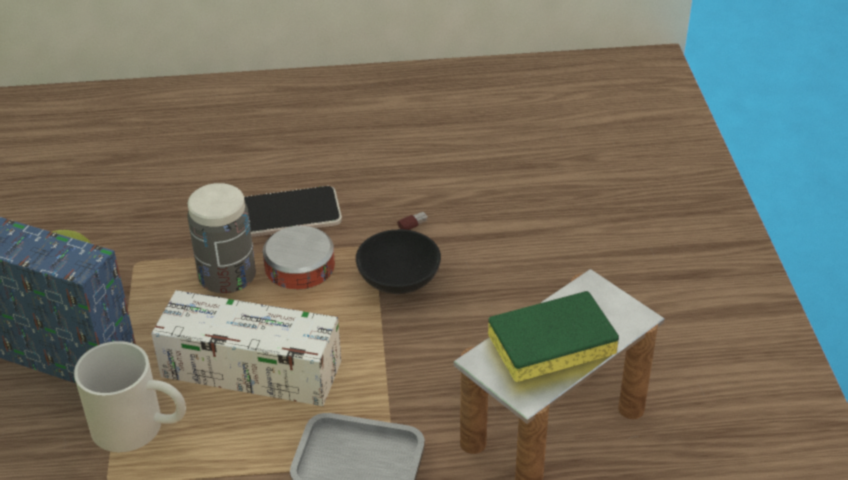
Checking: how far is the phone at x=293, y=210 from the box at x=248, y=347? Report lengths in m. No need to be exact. Roughly 0.3 meters.
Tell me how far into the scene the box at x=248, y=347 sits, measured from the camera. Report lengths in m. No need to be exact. Around 1.3 meters.
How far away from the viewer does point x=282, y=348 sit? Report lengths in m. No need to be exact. Point x=282, y=348 sits about 1.3 meters away.
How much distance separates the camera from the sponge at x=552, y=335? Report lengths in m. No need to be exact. It's roughly 1.2 meters from the lens.
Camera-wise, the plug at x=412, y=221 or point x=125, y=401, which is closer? Point x=125, y=401 is closer to the camera.
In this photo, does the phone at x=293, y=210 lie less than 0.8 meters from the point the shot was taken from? No
